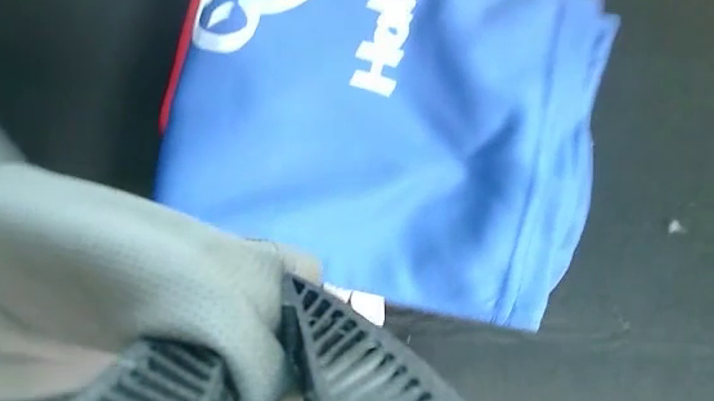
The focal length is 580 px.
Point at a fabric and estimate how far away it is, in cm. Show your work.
Position in the image: (377, 112)
Edge pixels: (188, 52), (590, 174)
Size in pixels = sqrt((590 - 188)**2 + (174 - 52)**2) = 420 px
Actual size ~ 18.2 cm
Depth = focal length * actual size / size in pixels = 580 * 18.2 / 420 = 25.1 cm
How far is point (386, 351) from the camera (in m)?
0.102
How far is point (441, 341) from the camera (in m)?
0.311
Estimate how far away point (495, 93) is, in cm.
24.7
